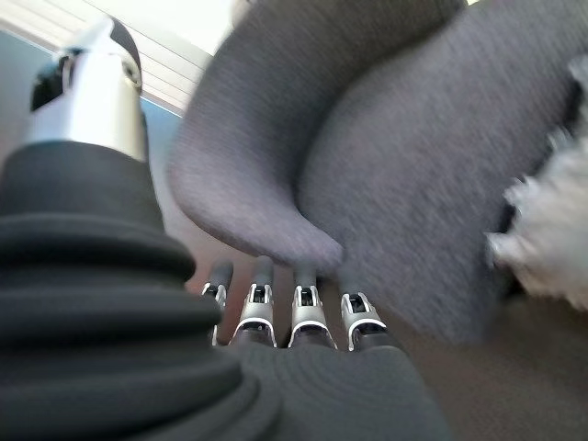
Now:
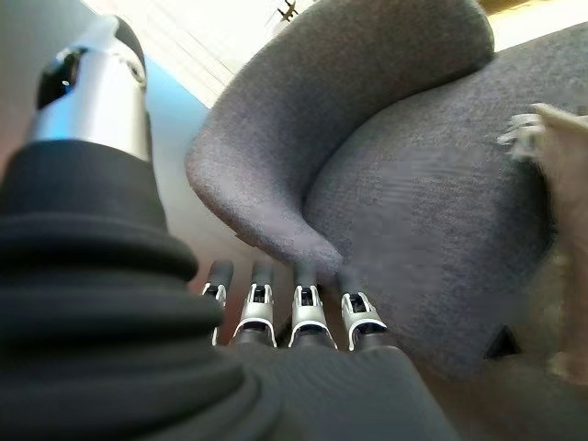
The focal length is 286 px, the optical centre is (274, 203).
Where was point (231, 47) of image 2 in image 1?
[190, 38]
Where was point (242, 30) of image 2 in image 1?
[198, 18]
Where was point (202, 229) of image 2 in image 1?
[202, 237]
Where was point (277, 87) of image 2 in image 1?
[244, 80]
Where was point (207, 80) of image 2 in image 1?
[174, 79]
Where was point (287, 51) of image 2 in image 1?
[246, 39]
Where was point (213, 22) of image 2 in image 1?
[166, 16]
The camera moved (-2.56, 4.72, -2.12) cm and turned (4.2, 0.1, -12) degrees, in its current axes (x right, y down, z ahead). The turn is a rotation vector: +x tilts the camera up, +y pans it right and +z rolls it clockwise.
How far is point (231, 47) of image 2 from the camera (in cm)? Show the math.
In image 1: (190, 38)
Lens distortion: small
Without the rotation = (190, 38) rotated by (-4.2, -0.1, 12) degrees = (225, 52)
Parallax in x = 225 - 231 = -6 px, too small to triangulate
Estimated depth ≈ 180.2 cm
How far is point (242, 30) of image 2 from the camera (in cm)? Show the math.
In image 1: (198, 18)
Lens distortion: small
Without the rotation = (198, 18) rotated by (-4.2, -0.1, 12) degrees = (237, 35)
Parallax in x = 237 - 242 = -5 px, too small to triangulate
Estimated depth ≈ 179.6 cm
